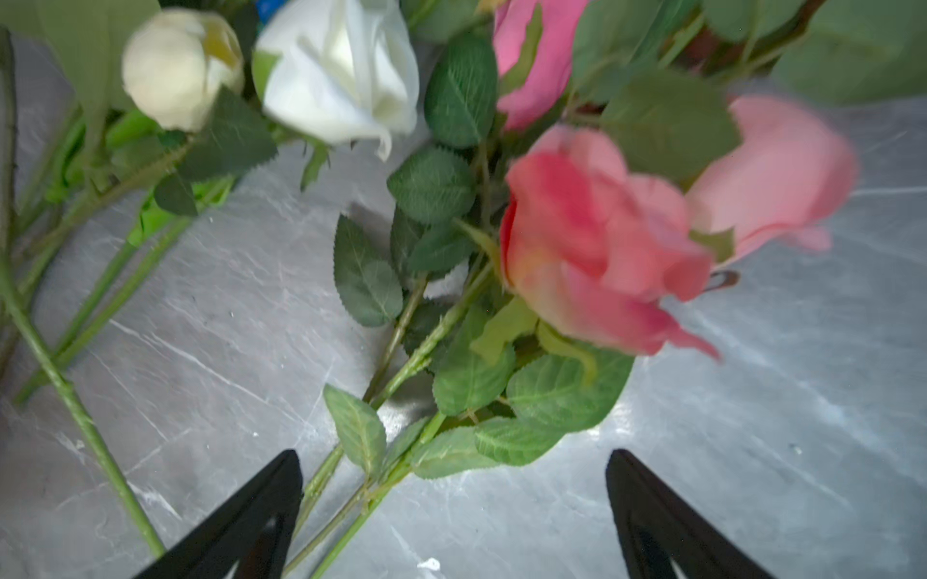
Drag the white bud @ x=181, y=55 horizontally toward the nearest side edge of the frame. Which of its sides is at the back, left or right?
Right.
Which object has less sideways clearance from the picture's right border, the white bud or the pink rose @ x=600, y=252?
The pink rose.
